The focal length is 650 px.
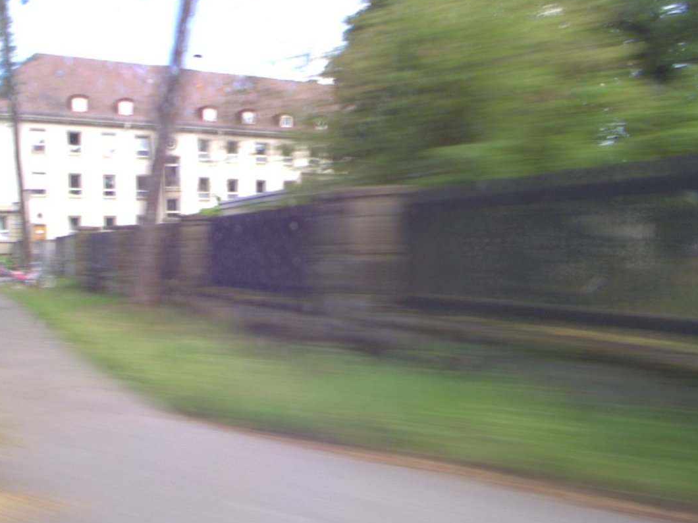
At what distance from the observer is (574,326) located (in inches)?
227

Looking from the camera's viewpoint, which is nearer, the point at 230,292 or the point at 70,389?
the point at 70,389

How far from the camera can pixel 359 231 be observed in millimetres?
7807

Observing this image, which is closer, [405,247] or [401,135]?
[405,247]

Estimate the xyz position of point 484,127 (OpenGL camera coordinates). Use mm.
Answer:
(1933, 1890, -10048)

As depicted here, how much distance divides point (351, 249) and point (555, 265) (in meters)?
2.71

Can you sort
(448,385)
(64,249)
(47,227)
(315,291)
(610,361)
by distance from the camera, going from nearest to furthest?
(610,361) → (448,385) → (315,291) → (64,249) → (47,227)

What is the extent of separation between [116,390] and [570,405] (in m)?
4.16

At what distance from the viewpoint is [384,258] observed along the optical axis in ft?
25.9

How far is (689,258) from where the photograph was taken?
16.4ft

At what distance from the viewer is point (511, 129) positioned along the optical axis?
11.4m

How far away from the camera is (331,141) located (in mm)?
12128

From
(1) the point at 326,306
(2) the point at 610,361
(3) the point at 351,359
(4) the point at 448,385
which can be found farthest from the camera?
(1) the point at 326,306

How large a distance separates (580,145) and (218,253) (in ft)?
20.7

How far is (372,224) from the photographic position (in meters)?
7.79

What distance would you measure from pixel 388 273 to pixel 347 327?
82 cm

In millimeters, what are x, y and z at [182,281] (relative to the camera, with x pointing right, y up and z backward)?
(-3492, -403, -13227)

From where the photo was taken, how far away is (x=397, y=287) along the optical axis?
775cm

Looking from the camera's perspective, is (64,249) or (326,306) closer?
(326,306)

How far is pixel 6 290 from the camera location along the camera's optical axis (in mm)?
20896

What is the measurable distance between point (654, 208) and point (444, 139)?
588 cm

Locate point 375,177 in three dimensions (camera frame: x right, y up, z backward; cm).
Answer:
(42, 137, -1135)

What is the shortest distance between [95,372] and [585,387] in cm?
504
